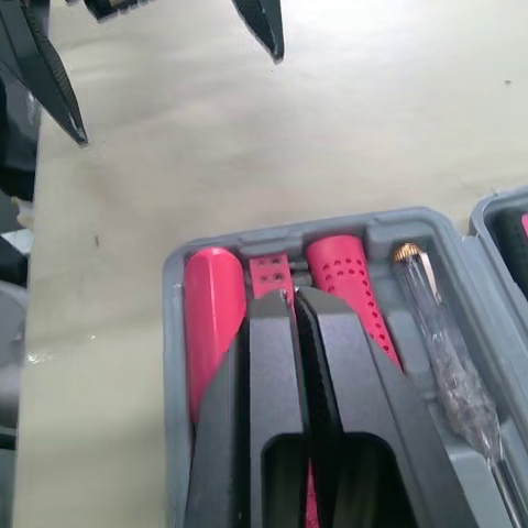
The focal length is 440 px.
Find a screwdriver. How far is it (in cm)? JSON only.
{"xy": [464, 398], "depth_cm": 14.6}
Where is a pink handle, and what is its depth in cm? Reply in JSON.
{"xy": [216, 294], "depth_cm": 16.5}
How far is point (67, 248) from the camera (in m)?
0.215
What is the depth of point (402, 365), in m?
0.156
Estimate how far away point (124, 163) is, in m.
0.246
